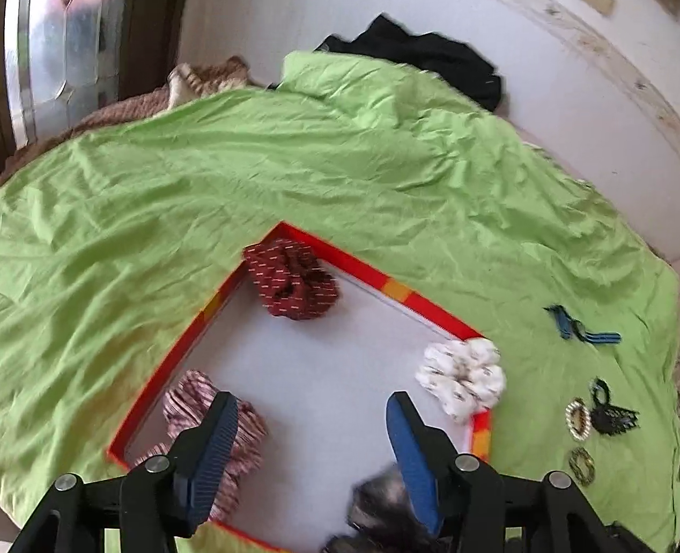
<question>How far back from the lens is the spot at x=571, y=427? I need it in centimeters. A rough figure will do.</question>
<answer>The image puts the spot at x=571, y=427 at a depth of 34 cm.</answer>
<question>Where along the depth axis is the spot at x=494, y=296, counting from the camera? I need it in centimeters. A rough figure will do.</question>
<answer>In this image, the depth of the spot at x=494, y=296 is roughly 44 cm.</answer>
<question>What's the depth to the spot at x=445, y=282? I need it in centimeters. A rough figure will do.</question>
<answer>Along the camera's viewing axis, the spot at x=445, y=282 is 41 cm out.</answer>
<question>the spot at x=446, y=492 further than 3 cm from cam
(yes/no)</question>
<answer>yes</answer>
